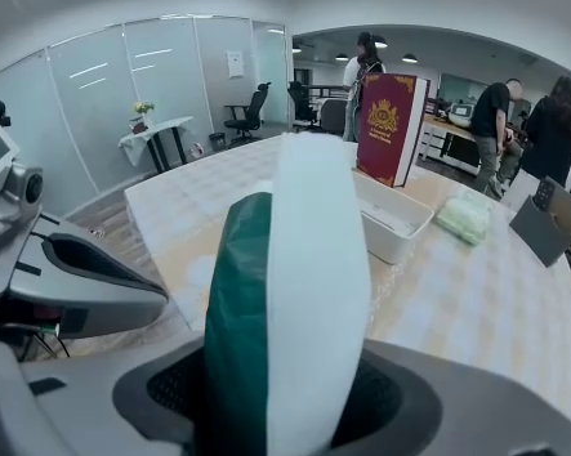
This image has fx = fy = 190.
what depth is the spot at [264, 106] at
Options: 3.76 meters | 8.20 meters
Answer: 3.76 meters
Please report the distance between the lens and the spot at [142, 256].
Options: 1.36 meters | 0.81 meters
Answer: 1.36 meters
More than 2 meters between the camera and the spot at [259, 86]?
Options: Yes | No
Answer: Yes
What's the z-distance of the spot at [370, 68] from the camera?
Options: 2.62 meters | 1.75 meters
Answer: 1.75 meters
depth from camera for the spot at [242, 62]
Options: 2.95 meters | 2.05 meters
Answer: 2.95 meters
